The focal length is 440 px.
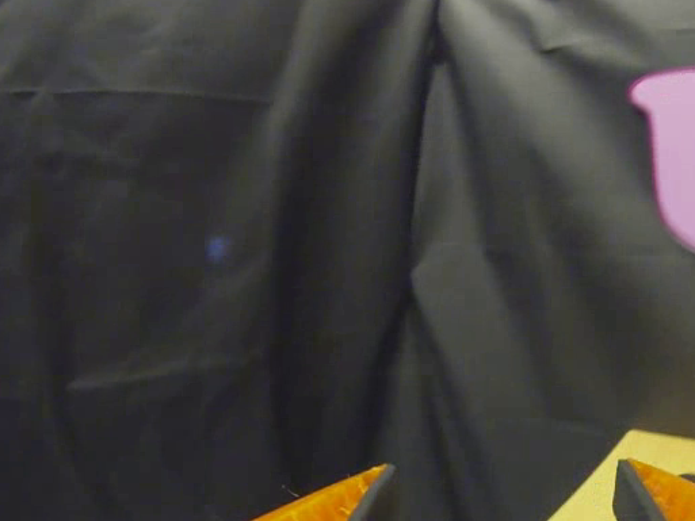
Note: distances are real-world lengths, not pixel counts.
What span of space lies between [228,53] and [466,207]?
1.647ft

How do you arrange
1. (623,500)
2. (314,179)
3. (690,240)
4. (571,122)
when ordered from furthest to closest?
(314,179)
(571,122)
(690,240)
(623,500)

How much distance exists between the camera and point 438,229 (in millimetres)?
734

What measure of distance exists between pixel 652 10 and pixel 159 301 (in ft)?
2.800

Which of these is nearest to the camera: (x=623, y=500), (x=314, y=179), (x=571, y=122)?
(x=623, y=500)

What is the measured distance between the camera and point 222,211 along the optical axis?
2.027 feet

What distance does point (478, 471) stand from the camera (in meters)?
0.731

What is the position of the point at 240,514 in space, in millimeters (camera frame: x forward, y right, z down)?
(595, -222, 454)

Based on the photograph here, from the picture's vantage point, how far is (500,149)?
25.49 inches

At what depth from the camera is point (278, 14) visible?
633 mm

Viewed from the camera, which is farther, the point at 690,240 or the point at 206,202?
the point at 206,202

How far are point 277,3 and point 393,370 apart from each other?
760 millimetres

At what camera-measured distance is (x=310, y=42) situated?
2.153 ft

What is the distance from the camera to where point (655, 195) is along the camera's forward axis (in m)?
0.460

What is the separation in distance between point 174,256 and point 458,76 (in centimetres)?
56.8

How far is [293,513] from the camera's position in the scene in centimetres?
10.6

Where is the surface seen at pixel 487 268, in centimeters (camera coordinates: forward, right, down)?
(70.1, 23.4, 1.5)

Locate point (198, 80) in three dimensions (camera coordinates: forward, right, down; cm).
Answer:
(58.9, -25.3, -30.1)

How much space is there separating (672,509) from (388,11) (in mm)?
888

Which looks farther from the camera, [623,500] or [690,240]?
[690,240]

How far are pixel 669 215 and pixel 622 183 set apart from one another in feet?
0.283

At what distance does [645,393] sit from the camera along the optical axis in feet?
1.706

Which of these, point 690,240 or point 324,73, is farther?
point 324,73
